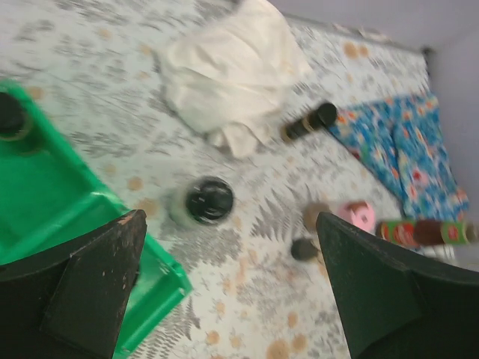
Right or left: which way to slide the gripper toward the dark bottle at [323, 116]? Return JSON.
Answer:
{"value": "right"}
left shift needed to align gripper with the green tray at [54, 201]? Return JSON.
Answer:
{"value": true}
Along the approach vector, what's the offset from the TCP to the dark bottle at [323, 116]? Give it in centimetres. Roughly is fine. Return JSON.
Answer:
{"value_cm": 27}
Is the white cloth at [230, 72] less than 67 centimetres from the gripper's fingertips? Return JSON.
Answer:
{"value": true}
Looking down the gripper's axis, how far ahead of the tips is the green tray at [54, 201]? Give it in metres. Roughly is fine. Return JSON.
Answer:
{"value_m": 0.13}
